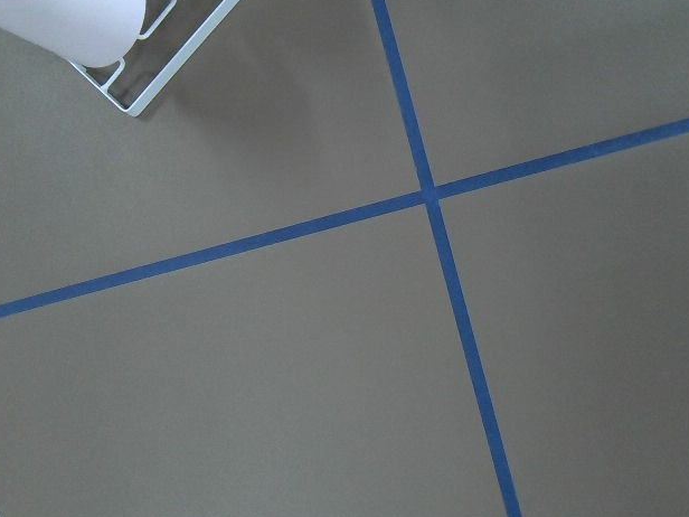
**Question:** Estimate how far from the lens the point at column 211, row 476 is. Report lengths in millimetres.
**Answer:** It's about 393 millimetres away.

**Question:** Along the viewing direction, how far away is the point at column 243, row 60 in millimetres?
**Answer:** The depth is 394 millimetres.

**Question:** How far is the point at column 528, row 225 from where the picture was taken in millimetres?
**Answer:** 369 millimetres, roughly.

